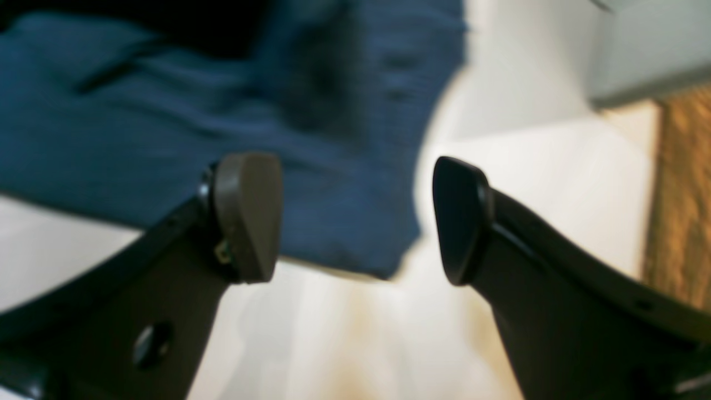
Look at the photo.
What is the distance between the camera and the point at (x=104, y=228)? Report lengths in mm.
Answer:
145 mm
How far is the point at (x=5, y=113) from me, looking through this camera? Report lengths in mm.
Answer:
134 mm
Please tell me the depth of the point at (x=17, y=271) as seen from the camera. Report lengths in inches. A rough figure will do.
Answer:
5 in
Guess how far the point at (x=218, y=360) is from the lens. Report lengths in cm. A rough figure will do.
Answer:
16 cm
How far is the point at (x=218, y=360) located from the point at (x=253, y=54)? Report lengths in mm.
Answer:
167 mm
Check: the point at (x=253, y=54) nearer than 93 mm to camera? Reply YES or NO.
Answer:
NO
